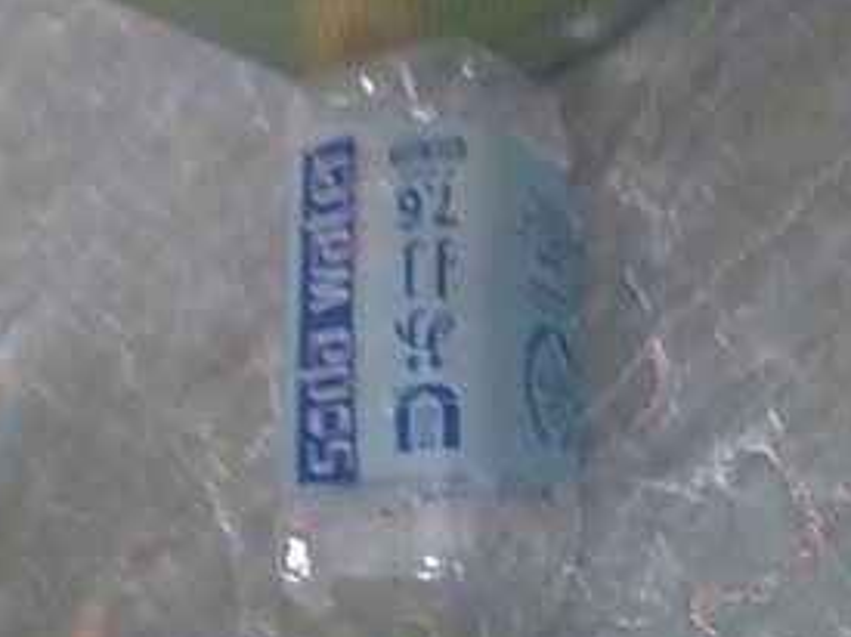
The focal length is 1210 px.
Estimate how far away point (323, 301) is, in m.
0.261
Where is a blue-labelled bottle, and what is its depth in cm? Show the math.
Position in the image: (428, 378)
Edges: (289, 425), (577, 425)
Size in the image = 577 - 289 = 288 px
Real size ≈ 6.3 cm
Distance = focal length * real size / size in the image = 1210 * 6.3 / 288 = 26.5 cm
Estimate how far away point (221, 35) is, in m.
0.300
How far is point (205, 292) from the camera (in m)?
0.363
